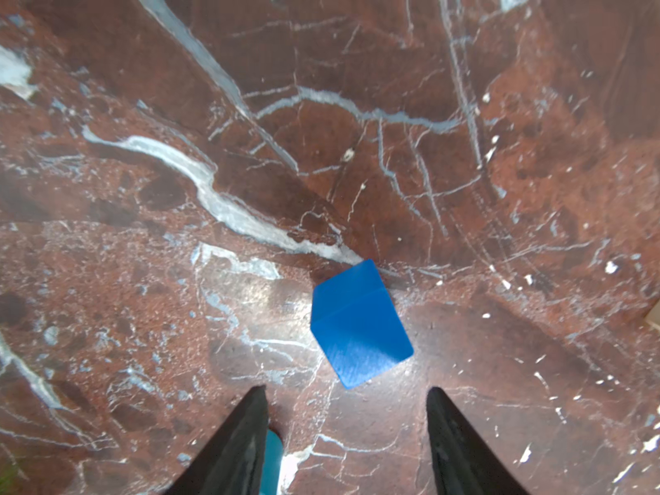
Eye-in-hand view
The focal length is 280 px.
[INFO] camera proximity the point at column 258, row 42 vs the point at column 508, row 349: The point at column 258, row 42.
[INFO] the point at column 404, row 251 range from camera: 12.3 cm.
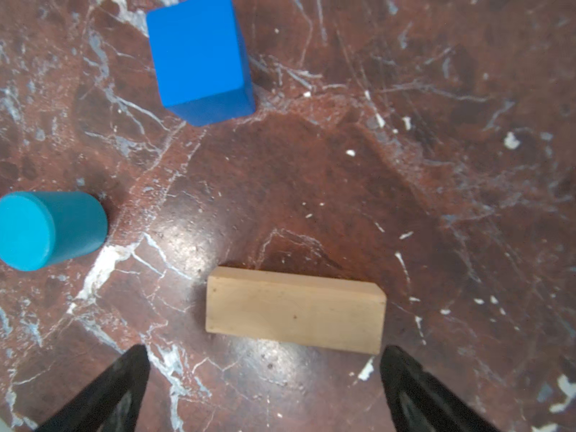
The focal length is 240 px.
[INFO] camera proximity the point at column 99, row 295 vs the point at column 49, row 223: The point at column 49, row 223.
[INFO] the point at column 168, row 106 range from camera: 8.1 cm.
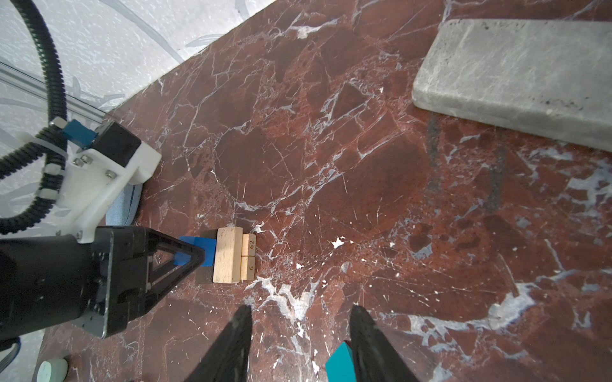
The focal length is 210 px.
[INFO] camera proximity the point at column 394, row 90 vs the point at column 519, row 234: The point at column 519, row 234.
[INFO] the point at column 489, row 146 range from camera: 18.3 cm.
